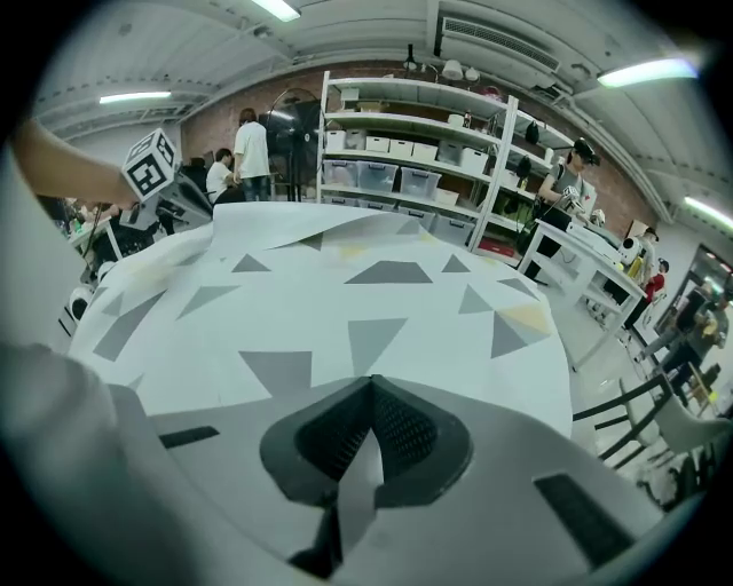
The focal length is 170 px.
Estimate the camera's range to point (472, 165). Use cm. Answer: 142.2 cm
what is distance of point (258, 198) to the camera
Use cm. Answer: 187.0 cm
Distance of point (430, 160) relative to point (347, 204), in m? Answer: 1.077 m
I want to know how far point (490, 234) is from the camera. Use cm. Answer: 220.3 cm
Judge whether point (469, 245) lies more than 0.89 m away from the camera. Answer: Yes
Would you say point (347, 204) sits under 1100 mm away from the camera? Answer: No
